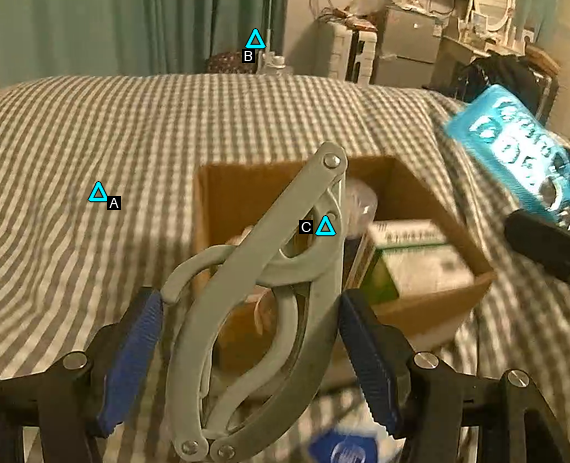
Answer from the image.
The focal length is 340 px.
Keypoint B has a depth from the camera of 2.054 m.
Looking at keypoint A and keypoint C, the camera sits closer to keypoint C.
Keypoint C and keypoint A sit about 0.375 m from each other.
